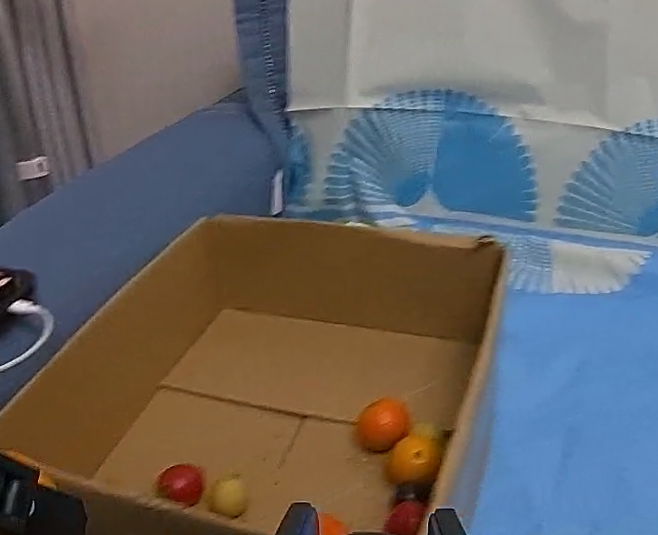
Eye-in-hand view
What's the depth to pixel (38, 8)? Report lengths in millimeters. 1063
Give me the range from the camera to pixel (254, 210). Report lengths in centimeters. 80.8
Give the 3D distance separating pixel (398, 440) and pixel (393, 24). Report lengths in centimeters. 54.7
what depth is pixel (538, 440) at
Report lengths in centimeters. 53.3
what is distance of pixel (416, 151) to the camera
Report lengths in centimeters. 85.1
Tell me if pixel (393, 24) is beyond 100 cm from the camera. No
